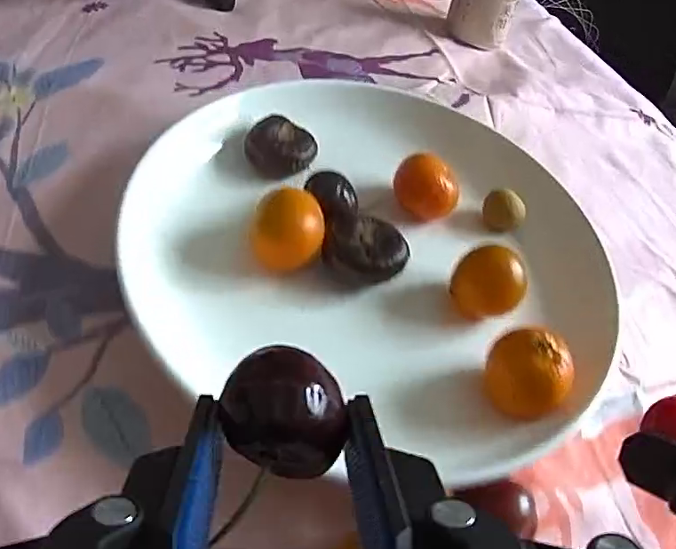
Give me the depth of the white plate at (191, 321). Tell me briefly. Write "unknown" for anything that's not in the picture.
It's about 230 millimetres away.
What's the depth to the spot at pixel (58, 449)? Tell me briefly.
192 millimetres from the camera.
